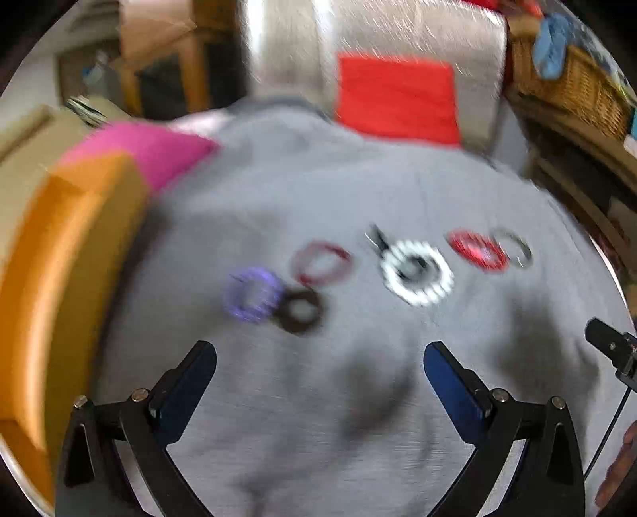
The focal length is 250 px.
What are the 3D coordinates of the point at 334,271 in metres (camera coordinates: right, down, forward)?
(0.015, -0.002, 0.234)

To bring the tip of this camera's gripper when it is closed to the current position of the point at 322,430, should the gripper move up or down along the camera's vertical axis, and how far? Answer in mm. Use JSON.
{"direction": "down", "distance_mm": 70}

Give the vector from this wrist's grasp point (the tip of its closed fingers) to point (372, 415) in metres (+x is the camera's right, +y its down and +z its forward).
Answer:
(0.037, 0.062, 0.012)

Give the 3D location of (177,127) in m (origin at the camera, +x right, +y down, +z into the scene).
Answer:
(-0.423, -0.439, 0.547)

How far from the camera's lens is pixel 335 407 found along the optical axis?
14.9cm

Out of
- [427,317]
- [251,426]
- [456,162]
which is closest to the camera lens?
[251,426]

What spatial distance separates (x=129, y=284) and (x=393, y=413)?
30.2cm

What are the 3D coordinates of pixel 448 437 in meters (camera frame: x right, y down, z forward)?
(0.089, 0.113, 0.122)

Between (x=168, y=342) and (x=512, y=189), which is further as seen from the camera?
(x=512, y=189)

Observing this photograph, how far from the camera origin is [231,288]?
22.6 centimetres

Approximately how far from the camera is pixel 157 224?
296 millimetres

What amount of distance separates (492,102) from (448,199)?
28.95 inches

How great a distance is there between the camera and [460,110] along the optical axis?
646mm

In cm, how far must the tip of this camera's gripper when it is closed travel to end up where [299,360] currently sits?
5.7

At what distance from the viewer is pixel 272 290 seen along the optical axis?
0.734 ft

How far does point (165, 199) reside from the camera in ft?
1.022

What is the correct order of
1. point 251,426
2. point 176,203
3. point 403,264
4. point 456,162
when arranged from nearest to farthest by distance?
1. point 251,426
2. point 403,264
3. point 176,203
4. point 456,162

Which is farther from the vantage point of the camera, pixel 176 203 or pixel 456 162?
pixel 456 162

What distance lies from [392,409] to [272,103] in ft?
2.094

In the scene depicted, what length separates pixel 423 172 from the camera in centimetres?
38.7

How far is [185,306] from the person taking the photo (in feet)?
0.695

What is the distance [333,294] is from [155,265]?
0.214 metres

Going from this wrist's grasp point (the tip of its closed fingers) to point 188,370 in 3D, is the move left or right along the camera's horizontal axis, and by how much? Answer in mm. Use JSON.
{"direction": "left", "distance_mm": 49}

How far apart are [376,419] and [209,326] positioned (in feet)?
0.513

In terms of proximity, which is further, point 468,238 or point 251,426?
point 468,238

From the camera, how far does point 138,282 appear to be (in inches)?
9.09

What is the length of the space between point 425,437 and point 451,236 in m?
0.219
